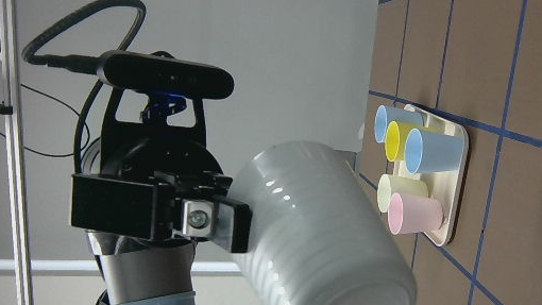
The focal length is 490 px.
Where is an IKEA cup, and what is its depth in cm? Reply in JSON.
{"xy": [391, 185], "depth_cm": 93.2}
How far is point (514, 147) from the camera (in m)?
0.688
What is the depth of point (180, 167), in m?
0.313
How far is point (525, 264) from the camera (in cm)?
65.2
